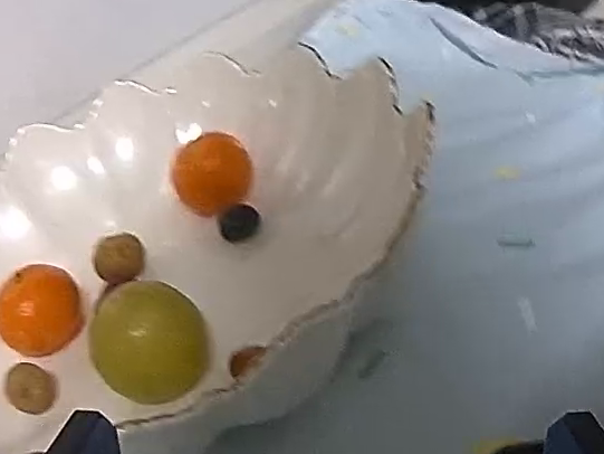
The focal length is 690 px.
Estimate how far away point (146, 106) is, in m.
0.401
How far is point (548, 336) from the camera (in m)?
0.254
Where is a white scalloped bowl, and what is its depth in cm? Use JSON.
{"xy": [338, 129], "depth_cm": 34.4}
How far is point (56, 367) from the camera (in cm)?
30.1
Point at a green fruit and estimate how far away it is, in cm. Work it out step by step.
Location: (149, 343)
Opposite edges: (87, 342), (211, 342)
Apparent span = 211 - 87 = 124 px
Actual span ≈ 4.9 cm
Distance from the camera = focal length · actual span / apparent span = 690 · 4.9 / 124 = 27.3 cm
